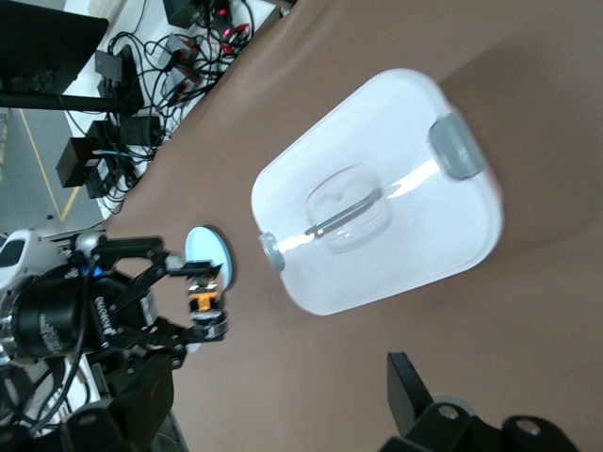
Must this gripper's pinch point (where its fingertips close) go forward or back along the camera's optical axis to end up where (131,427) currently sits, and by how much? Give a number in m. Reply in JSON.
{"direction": "back", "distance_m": 0.050}

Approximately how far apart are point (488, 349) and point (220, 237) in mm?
621

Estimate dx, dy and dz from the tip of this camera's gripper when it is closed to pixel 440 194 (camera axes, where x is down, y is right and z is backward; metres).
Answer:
(-0.095, 0.155, -0.219)

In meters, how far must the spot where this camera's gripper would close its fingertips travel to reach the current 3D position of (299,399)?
0.761

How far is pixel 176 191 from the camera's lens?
100.9 cm

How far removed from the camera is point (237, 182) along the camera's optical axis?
829mm

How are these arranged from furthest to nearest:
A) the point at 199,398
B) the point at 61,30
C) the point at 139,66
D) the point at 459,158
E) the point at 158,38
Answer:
the point at 199,398 → the point at 139,66 → the point at 158,38 → the point at 61,30 → the point at 459,158

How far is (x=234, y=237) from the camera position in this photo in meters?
0.879

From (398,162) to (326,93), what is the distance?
0.282 metres

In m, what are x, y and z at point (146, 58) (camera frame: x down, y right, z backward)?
(-0.456, -0.425, -0.977)

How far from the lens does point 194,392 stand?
1177mm

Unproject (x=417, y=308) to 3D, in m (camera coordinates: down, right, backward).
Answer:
(0.134, 0.188, -0.600)

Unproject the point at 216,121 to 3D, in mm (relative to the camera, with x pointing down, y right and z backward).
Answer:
(-243, -201, -837)

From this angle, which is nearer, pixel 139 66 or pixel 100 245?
pixel 100 245

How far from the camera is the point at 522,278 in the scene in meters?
0.491

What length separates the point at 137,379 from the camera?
128 millimetres

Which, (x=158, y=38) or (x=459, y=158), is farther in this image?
(x=158, y=38)

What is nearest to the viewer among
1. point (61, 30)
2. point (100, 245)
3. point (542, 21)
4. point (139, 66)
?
point (100, 245)

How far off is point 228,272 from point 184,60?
1.676 feet

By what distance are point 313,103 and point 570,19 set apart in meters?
0.374

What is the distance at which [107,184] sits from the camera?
1253mm

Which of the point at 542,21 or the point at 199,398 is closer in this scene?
the point at 542,21

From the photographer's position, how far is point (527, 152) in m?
0.458

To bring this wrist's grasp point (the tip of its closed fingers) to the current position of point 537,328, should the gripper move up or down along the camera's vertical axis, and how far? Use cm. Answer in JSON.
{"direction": "down", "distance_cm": 7.7}

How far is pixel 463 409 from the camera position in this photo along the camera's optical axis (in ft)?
0.343

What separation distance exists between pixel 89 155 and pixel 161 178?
330 millimetres

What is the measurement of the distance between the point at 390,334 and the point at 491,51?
462 millimetres
